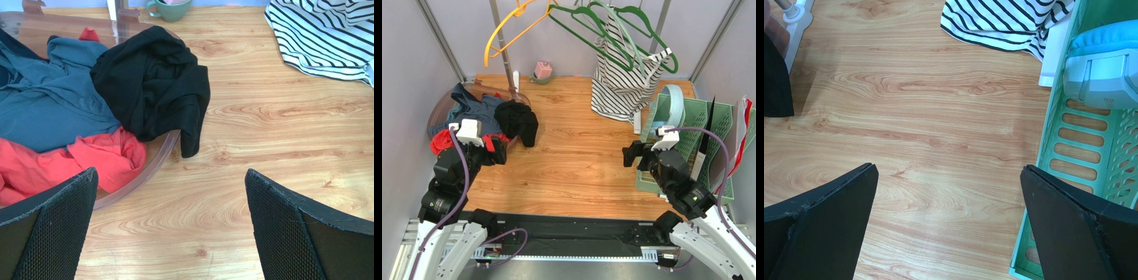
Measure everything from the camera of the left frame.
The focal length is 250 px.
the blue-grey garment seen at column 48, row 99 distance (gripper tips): 350 millimetres.
